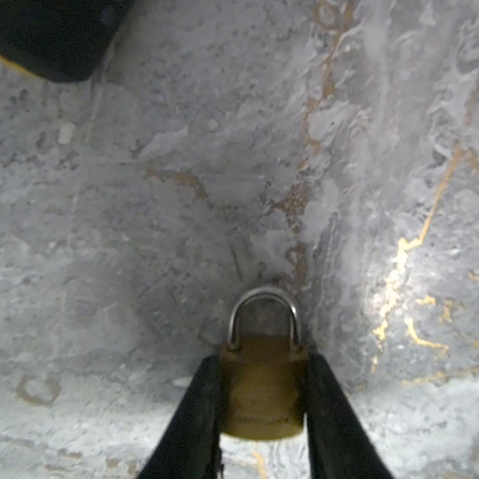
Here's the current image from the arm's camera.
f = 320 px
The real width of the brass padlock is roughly 1 inch.
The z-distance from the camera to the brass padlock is 3 inches.
